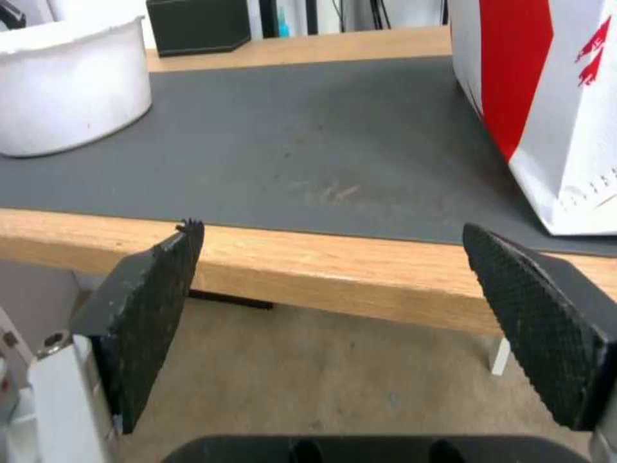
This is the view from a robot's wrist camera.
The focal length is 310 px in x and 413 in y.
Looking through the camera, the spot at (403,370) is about 45.6 inches away.
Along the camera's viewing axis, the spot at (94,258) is 10.1 inches out.
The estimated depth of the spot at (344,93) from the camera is 16.7 inches.
